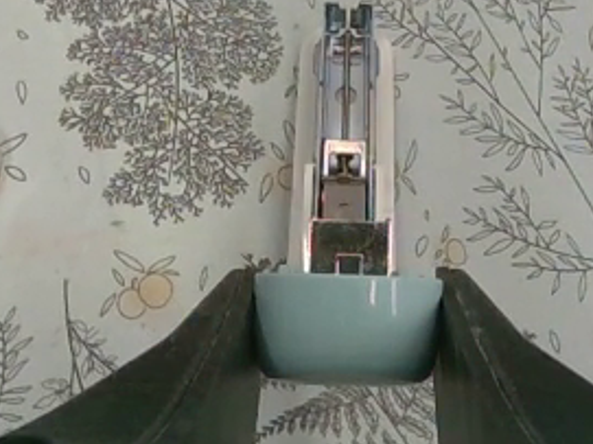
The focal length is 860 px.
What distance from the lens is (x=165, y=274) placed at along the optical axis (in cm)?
25.2

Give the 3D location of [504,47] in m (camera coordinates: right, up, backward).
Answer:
(0.071, 0.060, -0.287)

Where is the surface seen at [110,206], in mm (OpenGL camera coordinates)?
(-54, 5, -256)

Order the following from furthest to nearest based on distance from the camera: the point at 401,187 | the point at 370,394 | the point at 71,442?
the point at 401,187, the point at 370,394, the point at 71,442

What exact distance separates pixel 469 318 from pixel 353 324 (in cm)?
1.8

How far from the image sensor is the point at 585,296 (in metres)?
0.264

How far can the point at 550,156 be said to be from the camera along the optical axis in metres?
0.277

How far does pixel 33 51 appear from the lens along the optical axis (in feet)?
0.879

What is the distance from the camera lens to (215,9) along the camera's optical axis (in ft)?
0.914

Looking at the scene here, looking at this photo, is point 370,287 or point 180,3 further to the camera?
point 180,3

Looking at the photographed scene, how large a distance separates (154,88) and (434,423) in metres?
0.204

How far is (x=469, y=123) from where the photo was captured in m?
0.277

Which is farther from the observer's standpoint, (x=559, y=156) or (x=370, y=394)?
(x=559, y=156)

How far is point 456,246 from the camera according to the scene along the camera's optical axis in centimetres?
26.4

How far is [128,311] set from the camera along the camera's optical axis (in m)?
0.248

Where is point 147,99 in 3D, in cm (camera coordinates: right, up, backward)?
(-4.6, 3.8, -26.7)

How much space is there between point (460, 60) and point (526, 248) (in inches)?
2.64

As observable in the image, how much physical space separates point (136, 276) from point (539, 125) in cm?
13.7

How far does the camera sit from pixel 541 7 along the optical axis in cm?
29.3

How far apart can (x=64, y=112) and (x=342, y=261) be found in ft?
0.406

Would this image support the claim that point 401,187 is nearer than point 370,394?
No

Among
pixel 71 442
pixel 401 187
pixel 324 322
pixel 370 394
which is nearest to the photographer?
pixel 71 442
